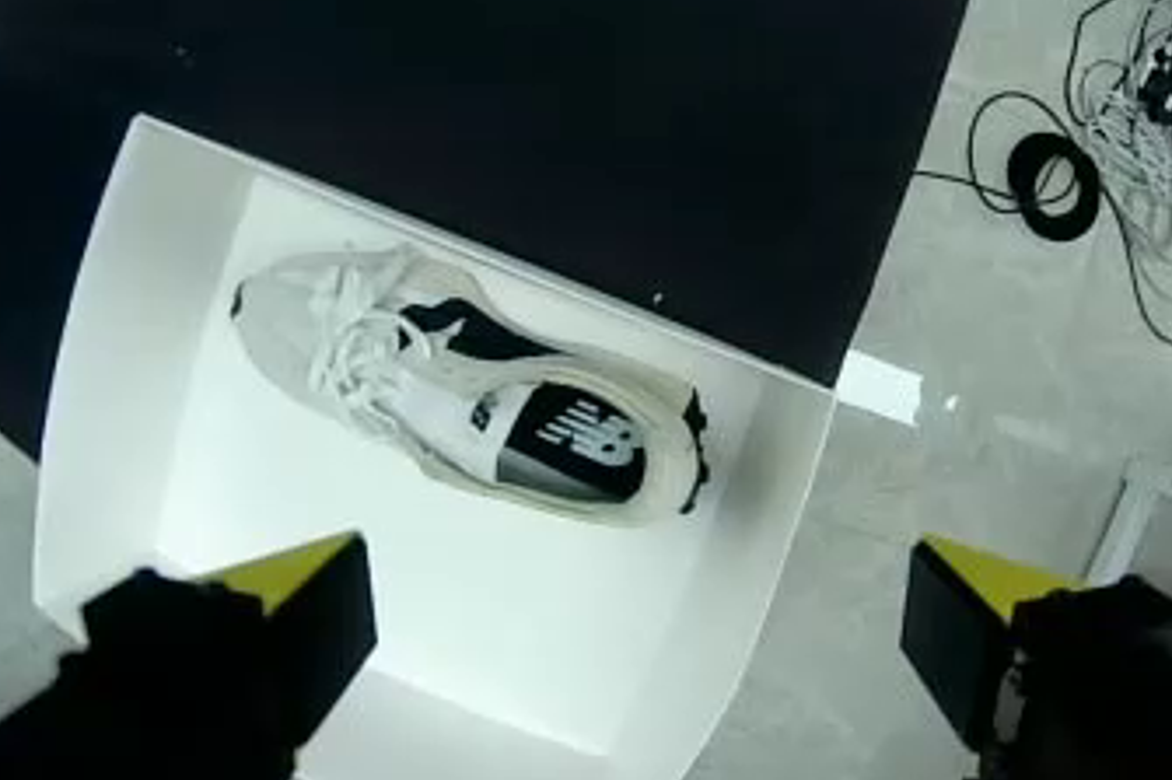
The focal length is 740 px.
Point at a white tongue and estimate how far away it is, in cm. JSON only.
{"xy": [463, 431], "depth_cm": 34.6}
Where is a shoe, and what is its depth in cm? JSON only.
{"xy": [386, 341], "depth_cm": 37.2}
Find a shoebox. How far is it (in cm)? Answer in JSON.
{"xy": [551, 676], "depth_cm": 44.2}
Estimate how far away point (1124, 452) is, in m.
1.170
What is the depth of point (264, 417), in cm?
44.8
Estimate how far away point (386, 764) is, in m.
0.351
